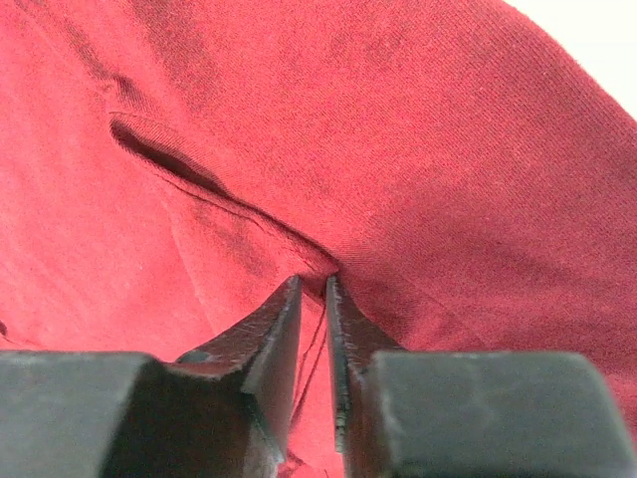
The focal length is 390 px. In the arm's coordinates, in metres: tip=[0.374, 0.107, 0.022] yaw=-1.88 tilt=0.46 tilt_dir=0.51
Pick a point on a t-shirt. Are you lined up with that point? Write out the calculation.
T-shirt: pixel (328, 267)
Spot straight below the gripper: (312, 284)
Error right in the picture ≈ 0.006 m
Error up in the picture ≈ 0.009 m
Picture right, in the arm's axes = (cos(yaw), sin(yaw)) = (cos(-1.88), sin(-1.88)) = (-0.304, -0.953)
Picture up, in the arm's axes = (-sin(yaw), cos(yaw)) = (0.953, -0.304)
Move = error right × picture right + error up × picture up = 0.006 × (-0.304, -0.953) + 0.009 × (0.953, -0.304) = (0.007, -0.008) m
Goal = tip + move = (0.374, 0.107) + (0.007, -0.008) = (0.381, 0.099) m
Length of the move = √(0.007² + (-0.008)²) = 0.011 m
Lined up (within 0.02 m)? 0.011 < 0.02, so yes
